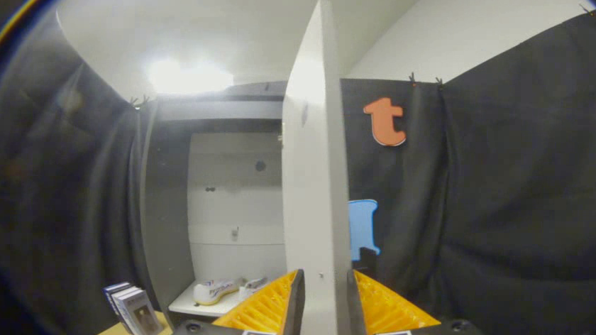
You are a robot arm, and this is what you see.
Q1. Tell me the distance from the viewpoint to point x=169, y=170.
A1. The depth is 62 centimetres.

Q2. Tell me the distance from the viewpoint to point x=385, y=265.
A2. The depth is 93 centimetres.

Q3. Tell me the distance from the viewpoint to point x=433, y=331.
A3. The depth is 5 centimetres.

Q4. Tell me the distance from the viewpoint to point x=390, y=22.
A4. The depth is 159 centimetres.

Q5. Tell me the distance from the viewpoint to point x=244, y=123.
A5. The depth is 65 centimetres.

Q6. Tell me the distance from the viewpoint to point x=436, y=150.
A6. The depth is 97 centimetres.

